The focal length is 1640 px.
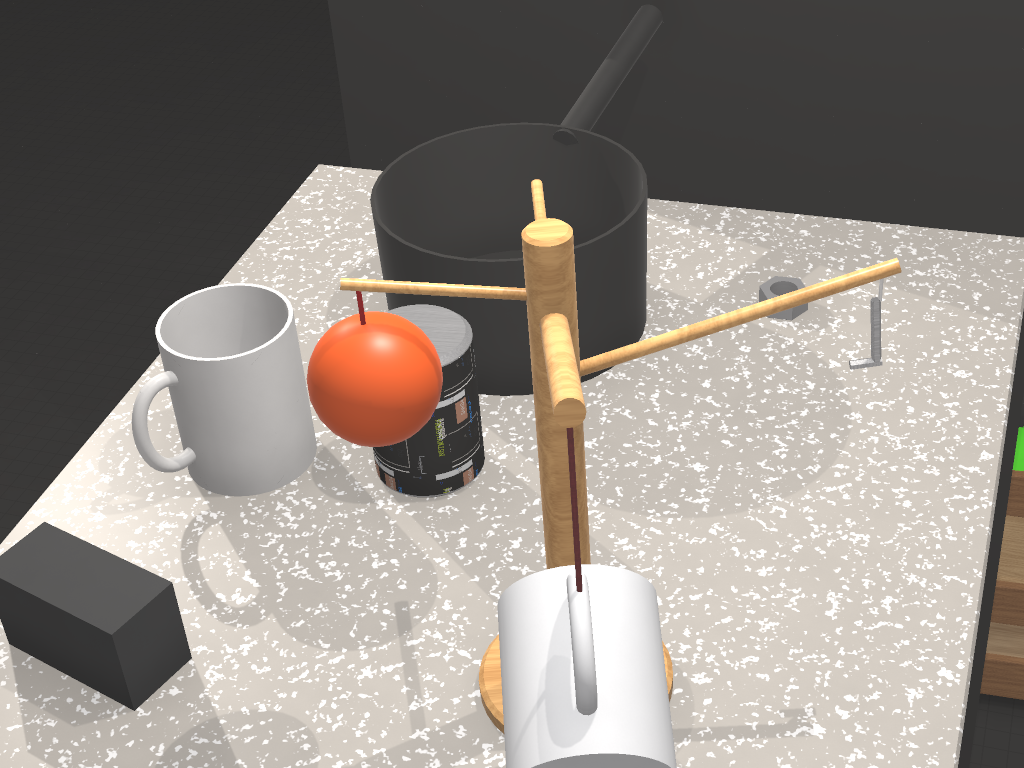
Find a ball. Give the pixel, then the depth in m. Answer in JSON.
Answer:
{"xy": [374, 379], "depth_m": 0.775}

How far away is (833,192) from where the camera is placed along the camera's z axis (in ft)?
4.67

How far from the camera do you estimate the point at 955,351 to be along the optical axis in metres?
1.18

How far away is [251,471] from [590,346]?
25.5 centimetres

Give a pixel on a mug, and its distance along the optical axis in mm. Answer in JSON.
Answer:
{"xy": [584, 671], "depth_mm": 739}

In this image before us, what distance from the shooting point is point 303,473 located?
111.7 cm

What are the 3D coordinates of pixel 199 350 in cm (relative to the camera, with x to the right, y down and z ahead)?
(-21.4, -2.3, 112.3)

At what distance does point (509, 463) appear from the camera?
111.0cm

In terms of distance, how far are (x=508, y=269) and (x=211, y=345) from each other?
21.2cm

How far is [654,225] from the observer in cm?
134.7

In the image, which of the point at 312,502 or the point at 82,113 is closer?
the point at 312,502

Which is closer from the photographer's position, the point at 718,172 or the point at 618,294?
the point at 618,294

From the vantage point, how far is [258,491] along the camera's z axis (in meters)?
1.10

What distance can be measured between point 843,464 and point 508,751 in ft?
1.30

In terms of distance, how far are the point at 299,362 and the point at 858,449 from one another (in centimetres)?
37.7

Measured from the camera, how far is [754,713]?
917mm

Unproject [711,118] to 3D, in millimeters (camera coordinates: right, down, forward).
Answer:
(173, -230, 1418)

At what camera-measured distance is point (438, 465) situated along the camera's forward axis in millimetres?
1067

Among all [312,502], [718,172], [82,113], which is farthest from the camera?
[82,113]
